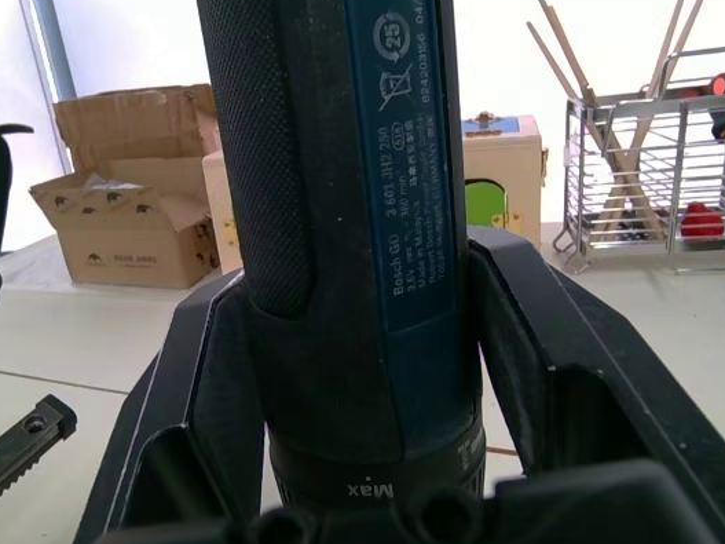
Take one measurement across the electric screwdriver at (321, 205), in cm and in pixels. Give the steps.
Real span ≈ 3.1 cm
Edge pixels: (235, 212), (463, 195)
Span in the image = √((463 − 235)² + (212 − 195)²) = 229 px
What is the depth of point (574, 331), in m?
0.062
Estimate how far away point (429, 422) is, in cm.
8.0
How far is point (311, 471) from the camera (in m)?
0.086
